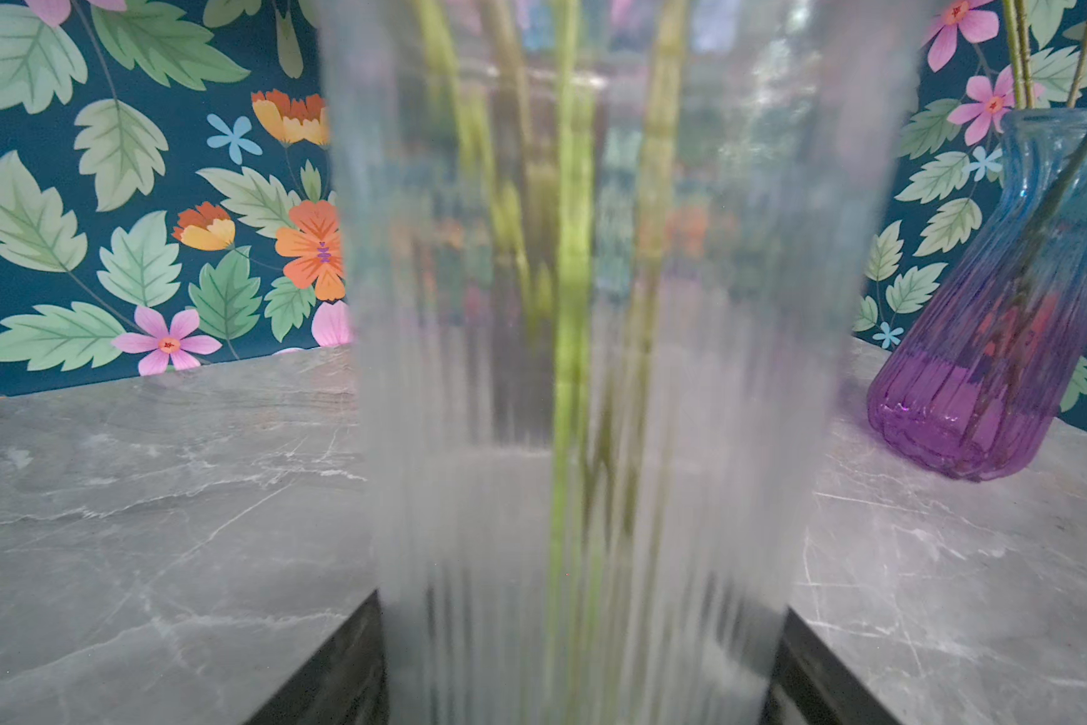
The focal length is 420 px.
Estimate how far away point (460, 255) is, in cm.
5.6
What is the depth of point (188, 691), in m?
0.154
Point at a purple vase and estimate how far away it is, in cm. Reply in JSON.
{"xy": [965, 394], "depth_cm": 29.4}
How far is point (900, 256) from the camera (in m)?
0.535
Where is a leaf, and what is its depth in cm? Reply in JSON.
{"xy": [147, 39], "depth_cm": 28.3}
